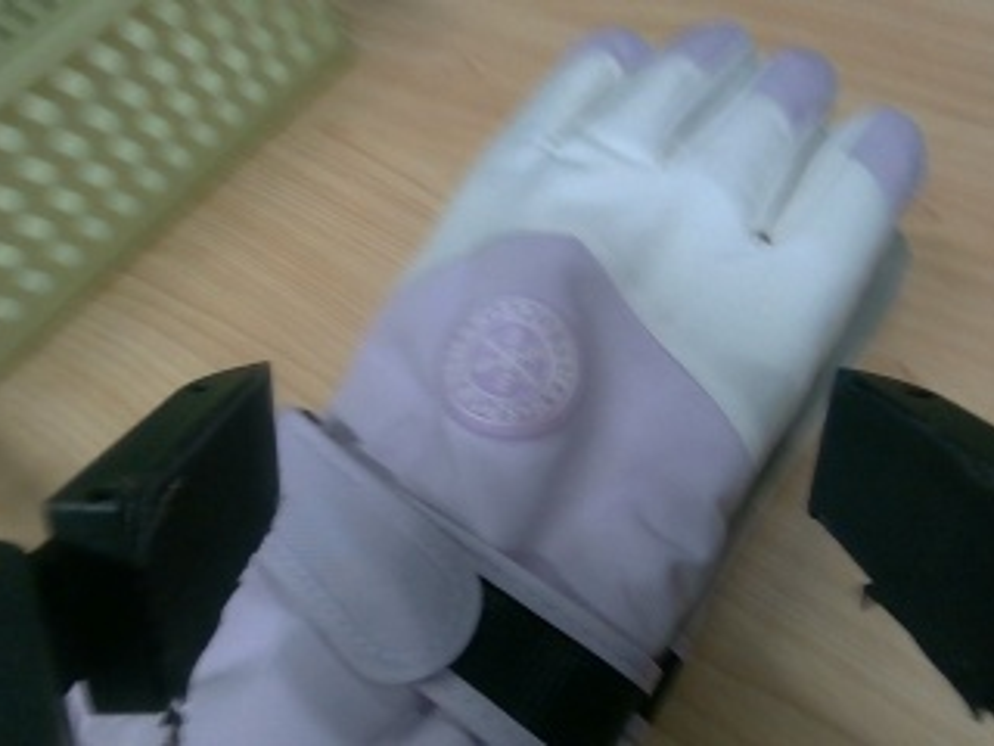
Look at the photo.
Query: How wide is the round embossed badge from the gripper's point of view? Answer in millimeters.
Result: 27
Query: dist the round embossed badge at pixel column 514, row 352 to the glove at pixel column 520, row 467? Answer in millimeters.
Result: 23
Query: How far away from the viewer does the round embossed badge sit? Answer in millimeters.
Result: 134
